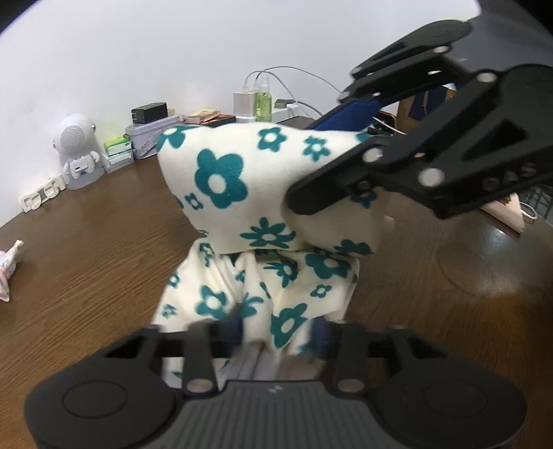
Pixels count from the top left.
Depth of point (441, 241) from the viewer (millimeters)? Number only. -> 236
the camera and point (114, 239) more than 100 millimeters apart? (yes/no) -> yes
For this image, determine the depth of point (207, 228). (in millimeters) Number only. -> 151
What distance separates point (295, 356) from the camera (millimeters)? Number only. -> 133
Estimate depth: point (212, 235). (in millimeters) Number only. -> 154
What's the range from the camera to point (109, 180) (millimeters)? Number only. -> 349
